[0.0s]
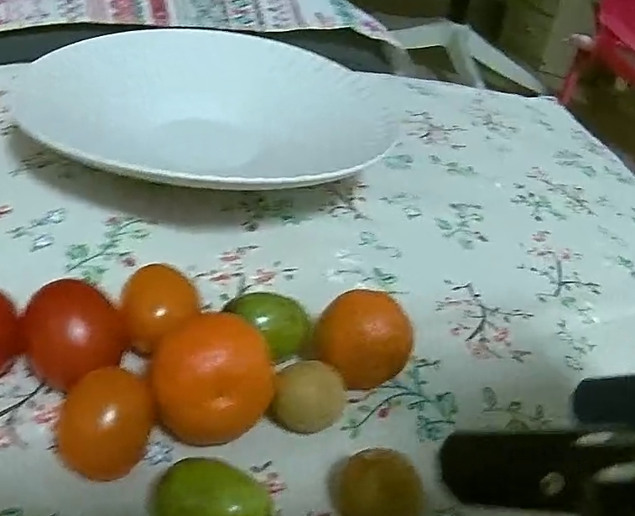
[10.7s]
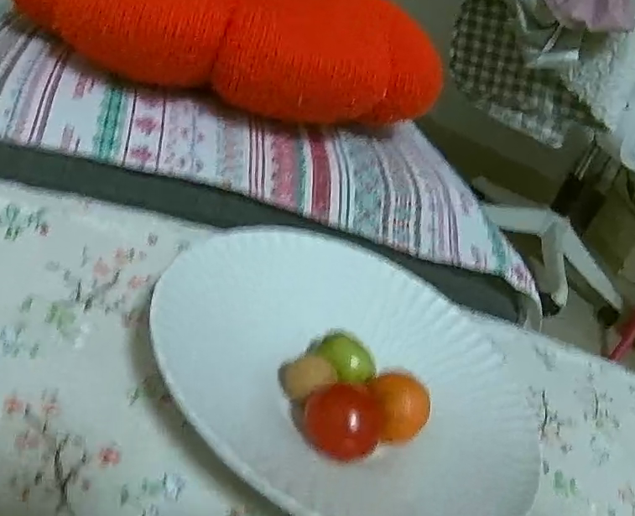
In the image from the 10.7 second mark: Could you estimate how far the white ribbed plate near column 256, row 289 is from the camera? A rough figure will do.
about 34 centimetres
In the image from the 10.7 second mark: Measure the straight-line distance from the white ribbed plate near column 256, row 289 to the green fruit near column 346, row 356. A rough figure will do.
about 6 centimetres
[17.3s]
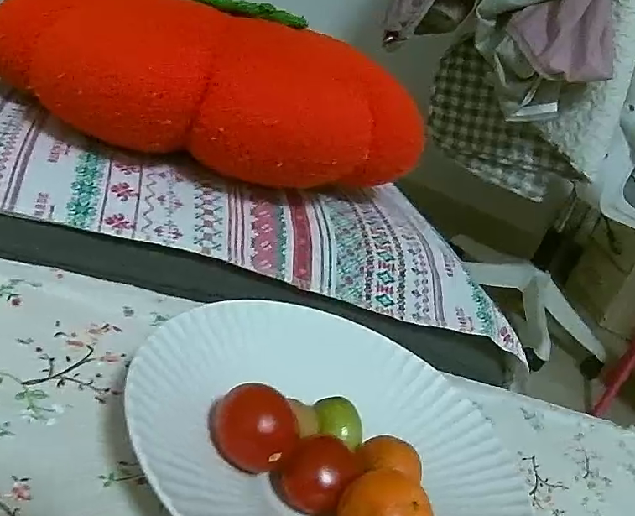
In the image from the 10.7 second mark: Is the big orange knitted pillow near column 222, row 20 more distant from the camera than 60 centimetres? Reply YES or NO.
NO
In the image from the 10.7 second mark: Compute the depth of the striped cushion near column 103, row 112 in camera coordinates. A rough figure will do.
about 39 centimetres
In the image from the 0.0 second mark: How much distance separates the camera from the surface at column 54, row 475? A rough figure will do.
about 18 centimetres
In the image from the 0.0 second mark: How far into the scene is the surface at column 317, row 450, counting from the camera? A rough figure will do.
about 21 centimetres
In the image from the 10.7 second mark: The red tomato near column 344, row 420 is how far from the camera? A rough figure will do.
about 28 centimetres
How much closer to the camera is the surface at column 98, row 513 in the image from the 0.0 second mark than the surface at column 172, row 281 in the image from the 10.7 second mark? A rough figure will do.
12 centimetres
